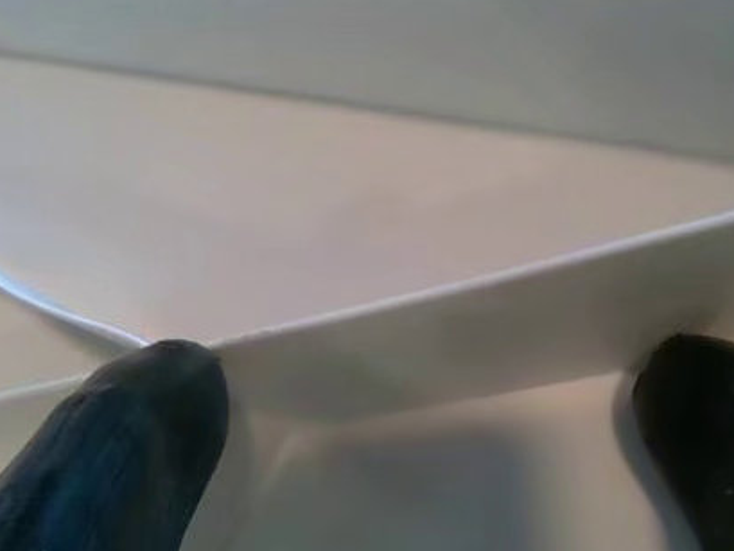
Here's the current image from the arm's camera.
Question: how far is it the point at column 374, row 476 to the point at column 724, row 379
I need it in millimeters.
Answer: ~52 millimeters

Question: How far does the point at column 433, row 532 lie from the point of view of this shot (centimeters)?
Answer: ~10.2 centimeters

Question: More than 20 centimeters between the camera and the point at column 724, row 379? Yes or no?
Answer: no

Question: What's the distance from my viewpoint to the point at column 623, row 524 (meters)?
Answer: ~0.094 meters

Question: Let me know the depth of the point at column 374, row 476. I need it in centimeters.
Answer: ~10.9 centimeters

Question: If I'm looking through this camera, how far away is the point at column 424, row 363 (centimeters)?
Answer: ~10.1 centimeters

